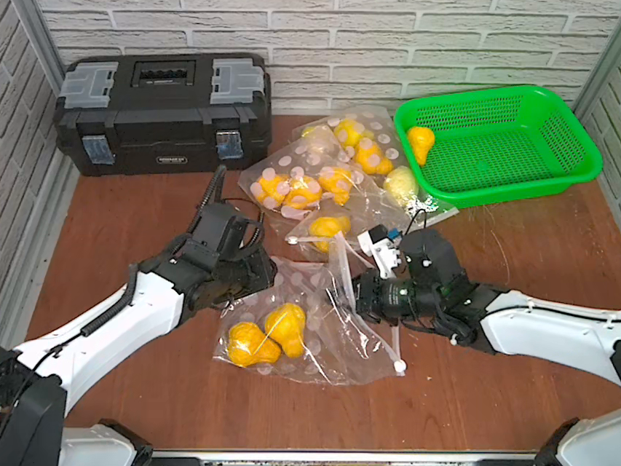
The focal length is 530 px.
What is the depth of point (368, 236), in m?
0.837
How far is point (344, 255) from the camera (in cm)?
81.8
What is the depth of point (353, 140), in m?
1.105
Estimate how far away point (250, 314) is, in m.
0.916
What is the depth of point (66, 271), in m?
0.976
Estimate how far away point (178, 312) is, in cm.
58.6
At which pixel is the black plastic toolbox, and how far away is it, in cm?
(165, 113), 98.4 cm
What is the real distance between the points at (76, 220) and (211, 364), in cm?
41.2
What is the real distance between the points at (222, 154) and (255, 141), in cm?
7.5
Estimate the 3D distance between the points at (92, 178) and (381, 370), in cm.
70.2
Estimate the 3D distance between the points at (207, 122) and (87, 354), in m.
0.571
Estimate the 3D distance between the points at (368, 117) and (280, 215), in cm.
28.8
